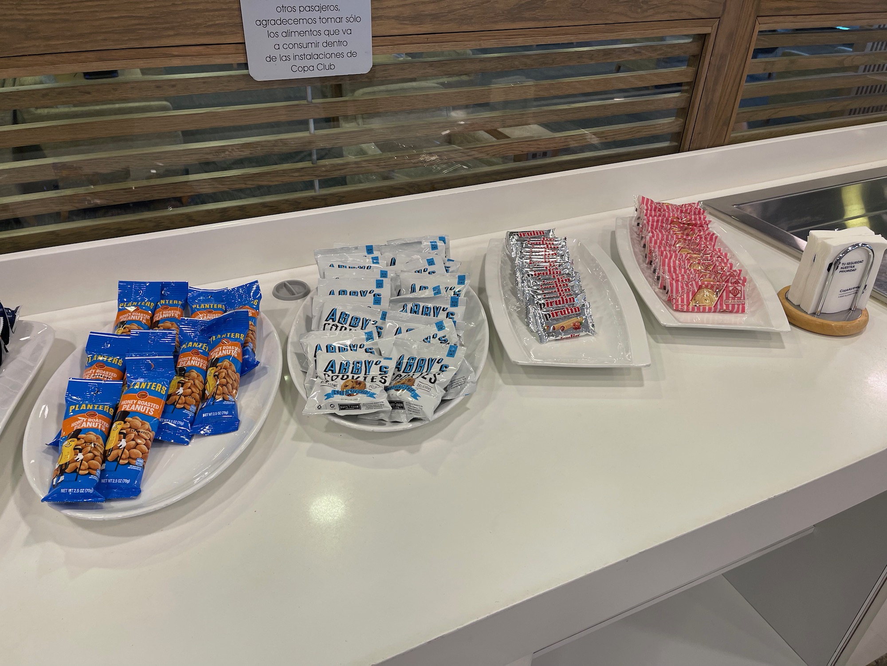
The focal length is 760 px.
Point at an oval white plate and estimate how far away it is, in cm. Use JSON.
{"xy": [165, 456], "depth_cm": 80.0}
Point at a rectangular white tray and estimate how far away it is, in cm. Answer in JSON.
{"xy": [667, 315], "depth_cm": 99.2}
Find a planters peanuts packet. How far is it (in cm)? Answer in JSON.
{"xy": [135, 424], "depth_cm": 78.7}
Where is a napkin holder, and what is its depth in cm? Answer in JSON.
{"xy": [833, 319], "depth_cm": 100.7}
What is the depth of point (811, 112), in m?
1.438
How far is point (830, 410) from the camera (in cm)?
89.5
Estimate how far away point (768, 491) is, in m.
0.802
